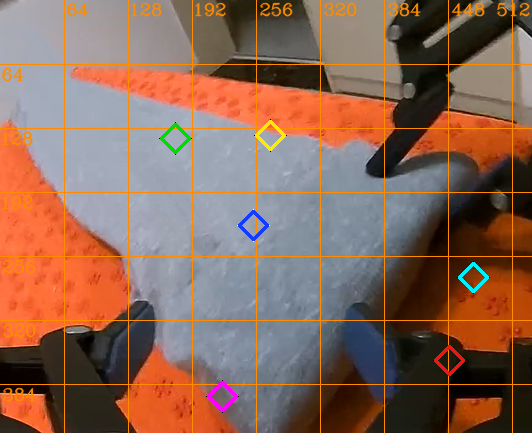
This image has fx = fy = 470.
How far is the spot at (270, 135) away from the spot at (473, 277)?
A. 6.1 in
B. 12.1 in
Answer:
A
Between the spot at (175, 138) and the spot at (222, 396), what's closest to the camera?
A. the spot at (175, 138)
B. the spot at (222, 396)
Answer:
B
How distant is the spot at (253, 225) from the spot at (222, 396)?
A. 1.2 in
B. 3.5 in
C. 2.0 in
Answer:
B
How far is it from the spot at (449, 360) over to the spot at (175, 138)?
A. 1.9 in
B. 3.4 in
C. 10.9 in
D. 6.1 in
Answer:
C
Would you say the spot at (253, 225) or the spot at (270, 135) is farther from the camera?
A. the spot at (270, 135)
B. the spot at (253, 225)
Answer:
A
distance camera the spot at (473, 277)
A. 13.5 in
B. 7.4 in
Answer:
B
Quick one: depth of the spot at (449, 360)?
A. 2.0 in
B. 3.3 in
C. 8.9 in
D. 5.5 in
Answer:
B
